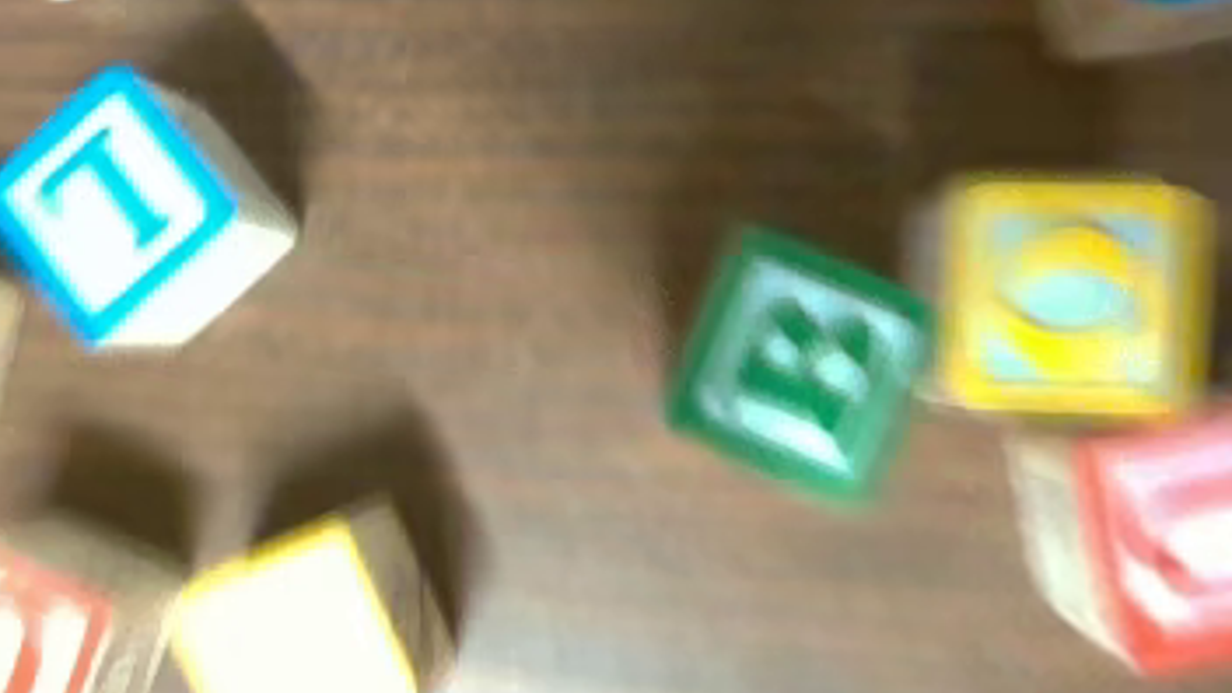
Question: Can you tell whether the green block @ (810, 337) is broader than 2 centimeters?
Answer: yes

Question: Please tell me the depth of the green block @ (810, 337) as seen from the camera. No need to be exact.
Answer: approx. 6 inches

